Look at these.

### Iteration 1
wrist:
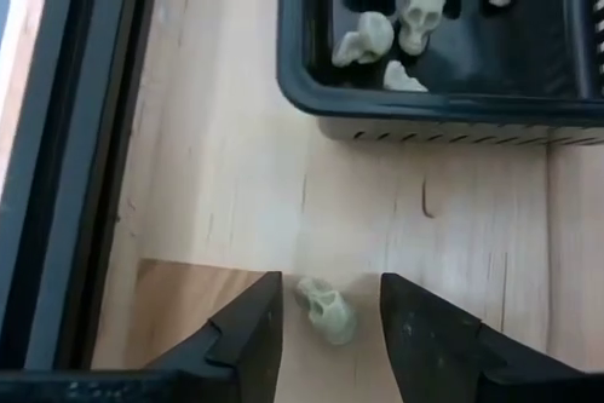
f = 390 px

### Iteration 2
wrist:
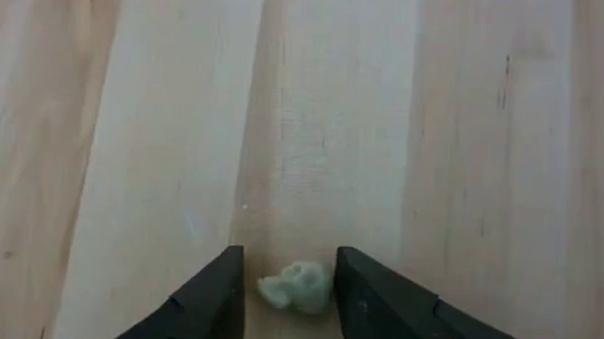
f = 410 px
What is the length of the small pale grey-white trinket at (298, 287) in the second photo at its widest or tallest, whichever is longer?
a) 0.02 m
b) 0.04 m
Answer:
a
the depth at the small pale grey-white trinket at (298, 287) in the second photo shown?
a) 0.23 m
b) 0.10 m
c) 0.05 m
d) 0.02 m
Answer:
b
